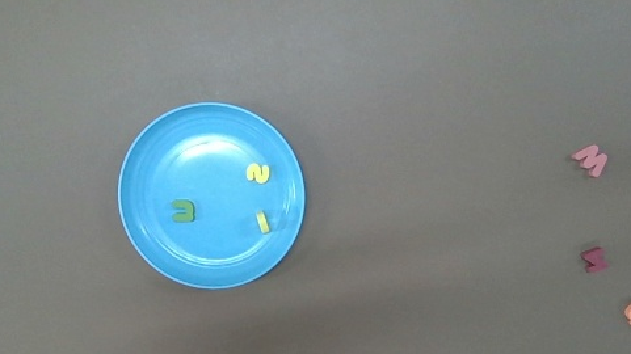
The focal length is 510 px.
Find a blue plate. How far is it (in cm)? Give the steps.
Position in the image: (210, 182)
Opposite edges: (118, 195), (305, 195)
Apparent span = 305 − 118 = 187 px
Actual span ≈ 19.7 cm
Depth = focal length × actual span ÷ apparent span = 510 × 19.7 ÷ 187 = 53.7 cm
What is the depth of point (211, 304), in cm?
57.9
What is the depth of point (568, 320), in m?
0.57
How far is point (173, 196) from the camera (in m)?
0.56
